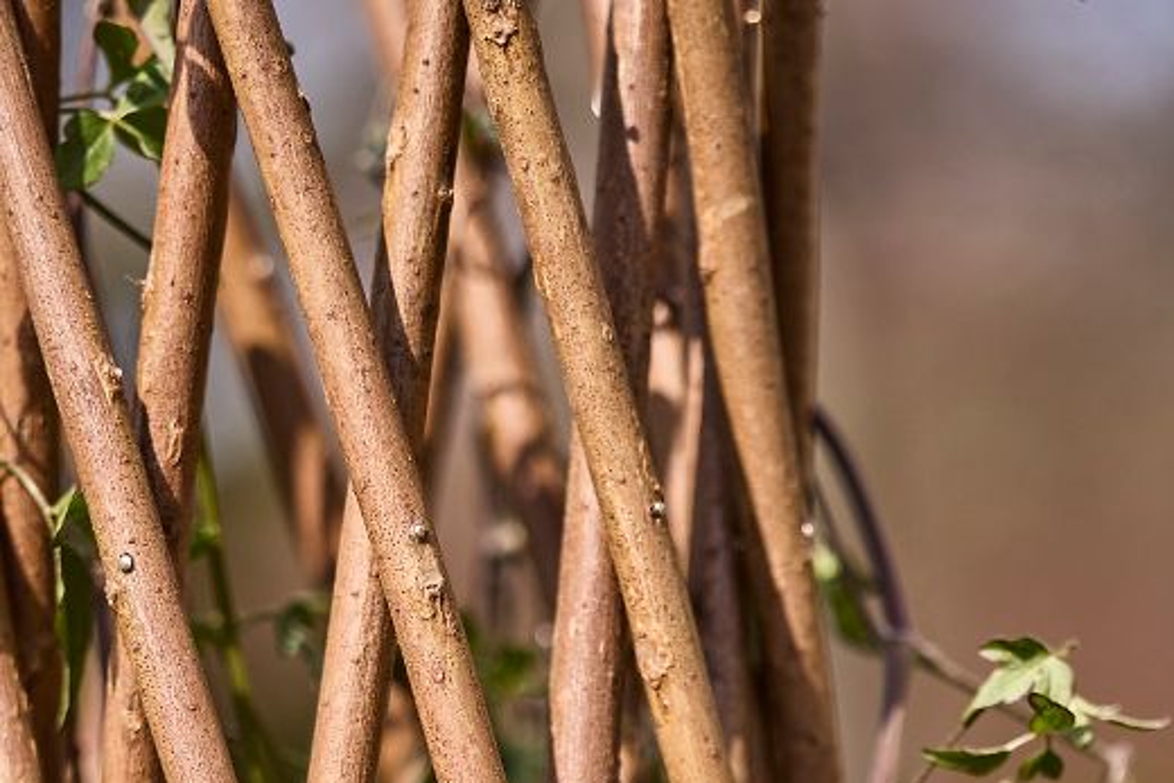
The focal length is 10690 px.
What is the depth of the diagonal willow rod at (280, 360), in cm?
244.1
